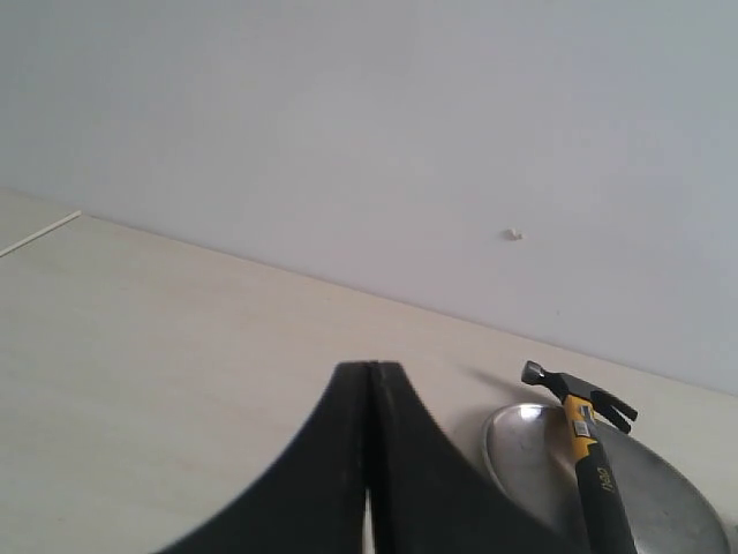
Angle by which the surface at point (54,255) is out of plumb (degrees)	90
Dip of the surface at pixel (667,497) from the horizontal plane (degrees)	22
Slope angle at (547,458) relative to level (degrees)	2
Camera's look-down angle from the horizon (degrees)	23
